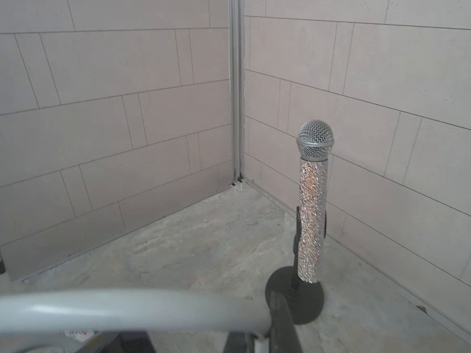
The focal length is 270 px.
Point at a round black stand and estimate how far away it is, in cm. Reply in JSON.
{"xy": [304, 294], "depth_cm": 52.4}
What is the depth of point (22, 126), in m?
0.538
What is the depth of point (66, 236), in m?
0.658
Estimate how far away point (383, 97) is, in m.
0.496
